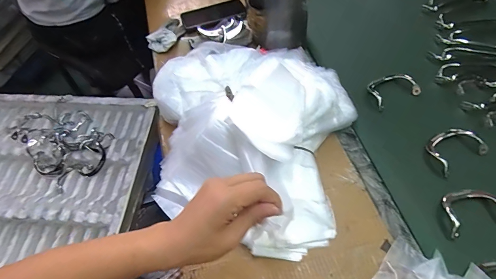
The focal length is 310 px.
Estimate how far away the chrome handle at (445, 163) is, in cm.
54.0
